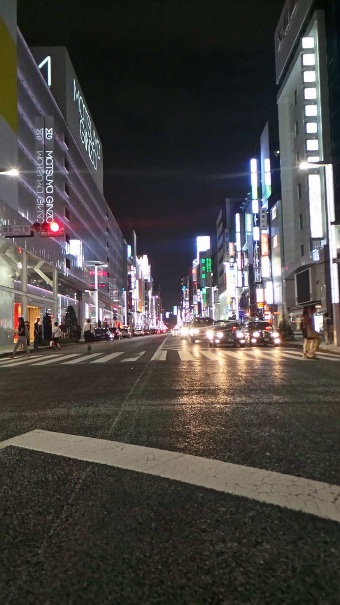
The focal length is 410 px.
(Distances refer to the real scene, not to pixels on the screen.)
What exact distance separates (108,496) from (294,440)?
1.98 m

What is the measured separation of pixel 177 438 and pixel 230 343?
17.3m

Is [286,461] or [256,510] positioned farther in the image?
[286,461]

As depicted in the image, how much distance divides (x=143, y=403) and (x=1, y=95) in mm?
25593

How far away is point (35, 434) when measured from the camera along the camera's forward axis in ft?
14.0

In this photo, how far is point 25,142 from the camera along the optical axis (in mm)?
31109

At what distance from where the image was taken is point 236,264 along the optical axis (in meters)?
75.8

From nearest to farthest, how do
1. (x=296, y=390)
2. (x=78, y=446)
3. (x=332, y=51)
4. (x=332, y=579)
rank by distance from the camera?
(x=332, y=579) < (x=78, y=446) < (x=296, y=390) < (x=332, y=51)

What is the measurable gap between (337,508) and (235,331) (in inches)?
749

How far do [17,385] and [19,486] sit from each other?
579 cm

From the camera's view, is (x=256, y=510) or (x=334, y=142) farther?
(x=334, y=142)

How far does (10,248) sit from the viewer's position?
2319 cm

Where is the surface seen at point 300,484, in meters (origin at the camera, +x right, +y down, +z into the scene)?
(0.85, 1.19, 2.67)

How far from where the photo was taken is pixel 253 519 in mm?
2176

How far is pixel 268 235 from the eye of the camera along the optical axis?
5081 cm

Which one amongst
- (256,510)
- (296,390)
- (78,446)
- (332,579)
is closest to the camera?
(332,579)

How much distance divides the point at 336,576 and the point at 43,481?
78.1 inches

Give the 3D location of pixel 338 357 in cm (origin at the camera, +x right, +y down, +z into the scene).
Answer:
(544, 179, 1316)

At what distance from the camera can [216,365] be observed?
1086 cm

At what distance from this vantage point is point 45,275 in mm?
33031

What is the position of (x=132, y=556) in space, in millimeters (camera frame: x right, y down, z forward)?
(-172, 1156, 1855)

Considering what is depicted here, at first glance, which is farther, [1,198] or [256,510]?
[1,198]

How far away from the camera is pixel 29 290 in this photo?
31.4 m
